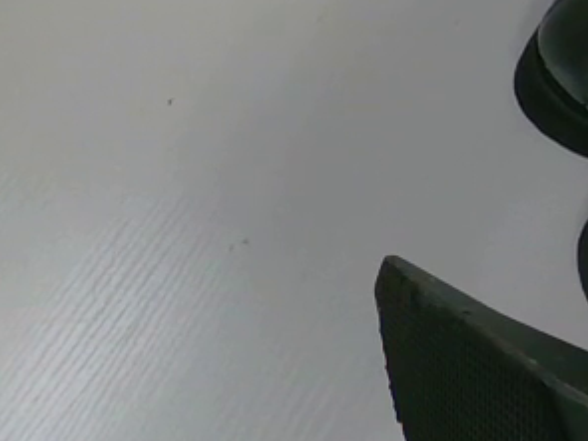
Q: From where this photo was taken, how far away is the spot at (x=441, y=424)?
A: 4.8 in
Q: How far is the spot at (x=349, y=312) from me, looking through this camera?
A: 14.5 in
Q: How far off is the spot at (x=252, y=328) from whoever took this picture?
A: 14.5 in
